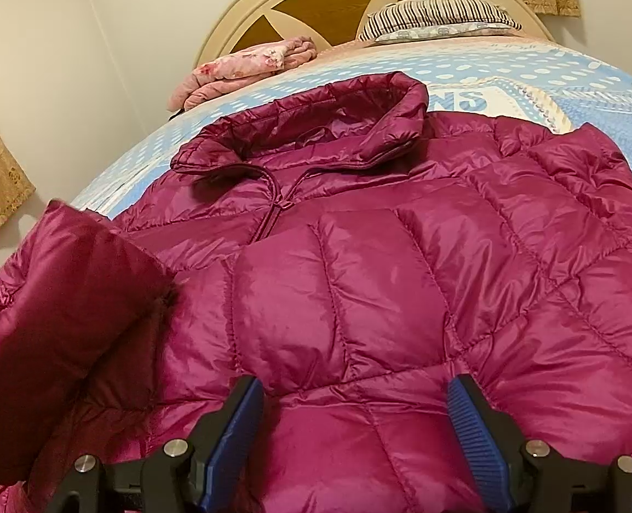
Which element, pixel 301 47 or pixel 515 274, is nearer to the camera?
pixel 515 274

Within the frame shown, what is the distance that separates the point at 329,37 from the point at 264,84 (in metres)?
0.671

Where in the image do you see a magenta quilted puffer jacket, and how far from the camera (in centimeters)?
(405, 298), 12.3 centimeters

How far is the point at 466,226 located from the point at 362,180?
9.0cm

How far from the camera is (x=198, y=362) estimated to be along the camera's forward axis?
0.133m

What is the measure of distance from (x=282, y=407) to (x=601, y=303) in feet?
0.404

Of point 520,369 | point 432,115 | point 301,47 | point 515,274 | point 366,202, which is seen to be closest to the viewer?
point 520,369

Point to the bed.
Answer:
[624, 96]

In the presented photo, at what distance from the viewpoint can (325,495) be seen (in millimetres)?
76

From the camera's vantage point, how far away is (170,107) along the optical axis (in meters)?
1.240

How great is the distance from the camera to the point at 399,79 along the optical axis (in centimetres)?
25.2

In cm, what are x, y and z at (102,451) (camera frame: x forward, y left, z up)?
(10.5, 9.5, -7.9)

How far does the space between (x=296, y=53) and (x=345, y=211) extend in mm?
1237

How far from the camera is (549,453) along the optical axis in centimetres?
5.5

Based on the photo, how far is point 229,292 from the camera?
150 mm

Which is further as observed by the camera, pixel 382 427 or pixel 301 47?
pixel 301 47

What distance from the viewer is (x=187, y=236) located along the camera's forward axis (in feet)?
0.738

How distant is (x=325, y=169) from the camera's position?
0.238m

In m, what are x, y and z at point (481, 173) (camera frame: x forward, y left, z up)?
(0.171, -0.092, 0.049)
